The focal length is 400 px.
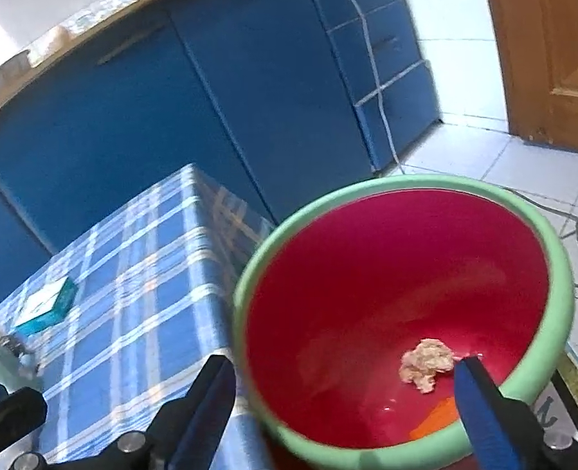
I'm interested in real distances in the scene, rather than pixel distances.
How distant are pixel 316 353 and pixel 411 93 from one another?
1094mm

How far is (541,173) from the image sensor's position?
0.969m

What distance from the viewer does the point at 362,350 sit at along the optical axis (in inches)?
16.66

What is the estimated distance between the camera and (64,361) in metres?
0.306

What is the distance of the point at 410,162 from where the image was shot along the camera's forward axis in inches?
49.68

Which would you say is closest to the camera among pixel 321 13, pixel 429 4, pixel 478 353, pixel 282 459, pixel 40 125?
pixel 282 459

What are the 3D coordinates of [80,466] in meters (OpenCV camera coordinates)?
(-0.048, 0.049, 0.067)

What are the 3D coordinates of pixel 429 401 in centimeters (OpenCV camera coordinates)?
(15.7, 19.1, 40.3)

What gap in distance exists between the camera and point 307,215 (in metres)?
0.344

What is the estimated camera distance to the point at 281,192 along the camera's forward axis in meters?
1.020

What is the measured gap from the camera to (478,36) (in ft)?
3.344

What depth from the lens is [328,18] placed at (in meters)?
0.942

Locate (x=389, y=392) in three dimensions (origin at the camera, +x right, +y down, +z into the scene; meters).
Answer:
(0.115, 0.185, 0.426)

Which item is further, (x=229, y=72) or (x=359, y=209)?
(x=229, y=72)

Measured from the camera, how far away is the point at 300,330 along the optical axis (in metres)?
0.359

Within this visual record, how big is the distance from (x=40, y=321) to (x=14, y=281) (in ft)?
1.333

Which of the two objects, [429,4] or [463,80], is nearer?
[429,4]

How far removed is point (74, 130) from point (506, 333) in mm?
773

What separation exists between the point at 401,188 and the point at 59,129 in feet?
2.102

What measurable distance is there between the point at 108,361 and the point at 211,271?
4.35 inches

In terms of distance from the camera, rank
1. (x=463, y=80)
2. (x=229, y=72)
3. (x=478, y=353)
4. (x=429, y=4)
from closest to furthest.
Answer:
1. (x=478, y=353)
2. (x=229, y=72)
3. (x=429, y=4)
4. (x=463, y=80)

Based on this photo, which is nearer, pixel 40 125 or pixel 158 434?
pixel 158 434

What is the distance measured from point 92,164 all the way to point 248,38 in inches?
17.39
